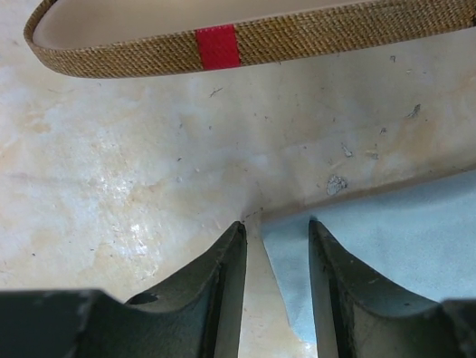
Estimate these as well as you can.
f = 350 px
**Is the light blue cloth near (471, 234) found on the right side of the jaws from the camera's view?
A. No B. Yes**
B

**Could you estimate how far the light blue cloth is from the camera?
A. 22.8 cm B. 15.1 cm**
B

